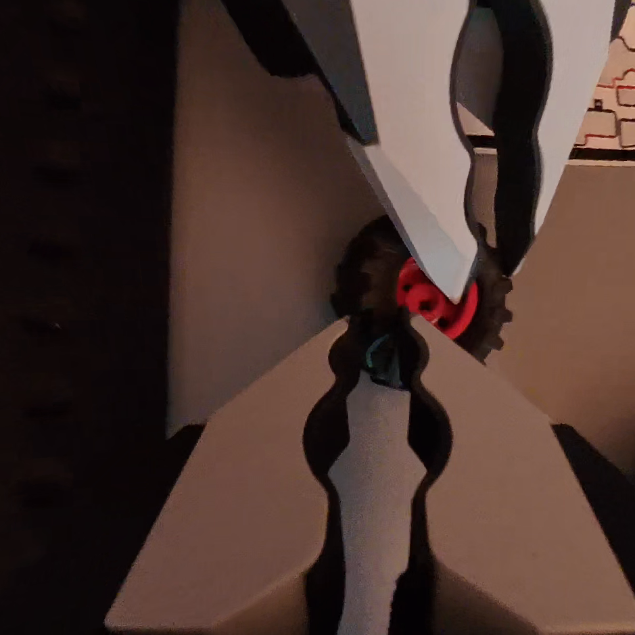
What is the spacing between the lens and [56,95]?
168 mm

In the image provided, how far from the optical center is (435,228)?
0.138 m

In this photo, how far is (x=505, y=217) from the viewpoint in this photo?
15.9 cm

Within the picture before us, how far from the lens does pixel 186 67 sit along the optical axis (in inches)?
7.65

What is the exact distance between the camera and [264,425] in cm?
9.4

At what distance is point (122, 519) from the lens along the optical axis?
77 millimetres

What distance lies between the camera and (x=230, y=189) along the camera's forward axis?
0.187 metres

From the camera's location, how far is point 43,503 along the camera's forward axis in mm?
144

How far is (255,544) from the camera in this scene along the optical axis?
7.2 cm
